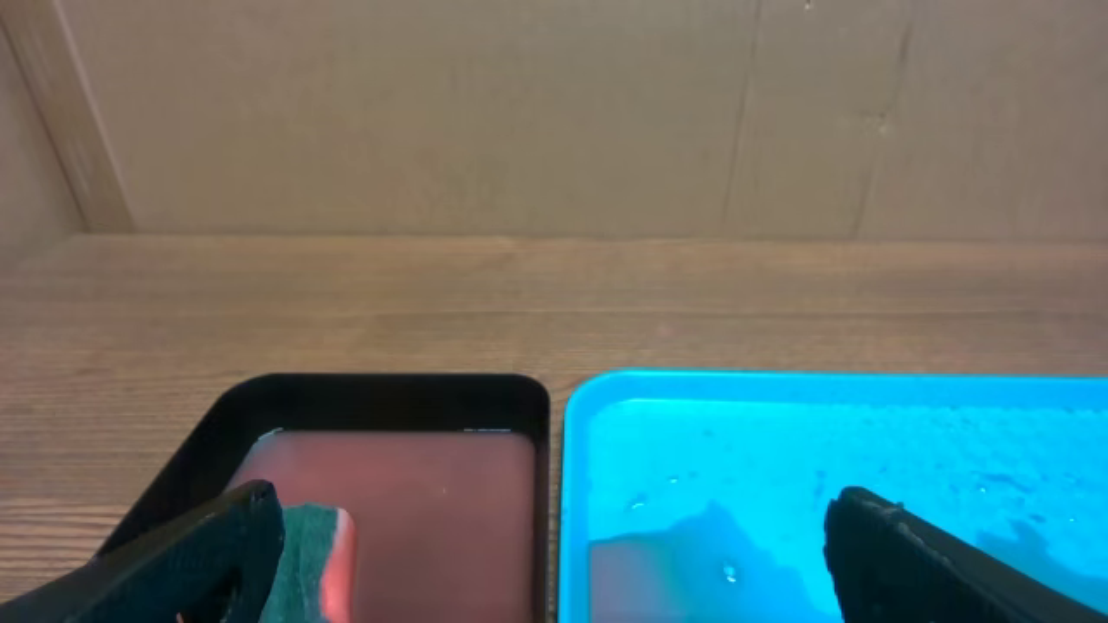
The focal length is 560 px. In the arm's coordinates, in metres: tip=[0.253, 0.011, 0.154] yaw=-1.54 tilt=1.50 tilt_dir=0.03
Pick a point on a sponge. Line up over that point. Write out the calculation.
Sponge: pixel (309, 594)
Where the gripper would land: below the image
Offset right in the image ≈ -0.098 m
Offset up in the image ≈ 0.073 m
Image right, in the arm's axes = (cos(yaw), sin(yaw)) = (cos(-1.54), sin(-1.54)) = (0.031, -1.000)
Image up, in the arm's axes = (-sin(yaw), cos(yaw)) = (1.000, 0.031)
Move = offset right × image right + offset up × image up = -0.098 × (0.031, -1.000) + 0.073 × (1.000, 0.031) = (0.070, 0.100) m
Target = tip + move = (0.253, 0.011) + (0.070, 0.100) = (0.323, 0.111) m
Length of the move = √(0.070² + 0.100²) = 0.122 m
Lined up already (within 0.02 m)? 0.122 ≥ 0.02, so no
